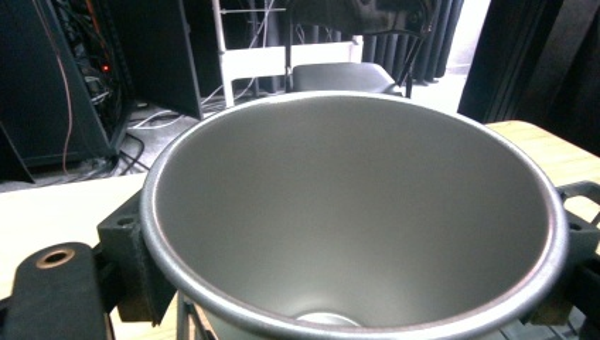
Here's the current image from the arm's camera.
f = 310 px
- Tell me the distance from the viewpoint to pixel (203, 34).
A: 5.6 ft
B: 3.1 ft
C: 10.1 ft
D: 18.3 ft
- A
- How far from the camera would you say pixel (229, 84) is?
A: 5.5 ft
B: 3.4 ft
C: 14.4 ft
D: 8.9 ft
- A
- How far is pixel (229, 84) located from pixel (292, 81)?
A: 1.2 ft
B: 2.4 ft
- B
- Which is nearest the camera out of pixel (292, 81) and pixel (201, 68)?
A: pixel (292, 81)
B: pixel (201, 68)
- A
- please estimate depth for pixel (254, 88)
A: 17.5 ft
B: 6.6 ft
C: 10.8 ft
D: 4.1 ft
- B
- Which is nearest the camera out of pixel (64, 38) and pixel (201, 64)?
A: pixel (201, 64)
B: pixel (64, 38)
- B
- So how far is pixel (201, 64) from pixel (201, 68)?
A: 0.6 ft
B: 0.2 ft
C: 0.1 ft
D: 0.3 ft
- C
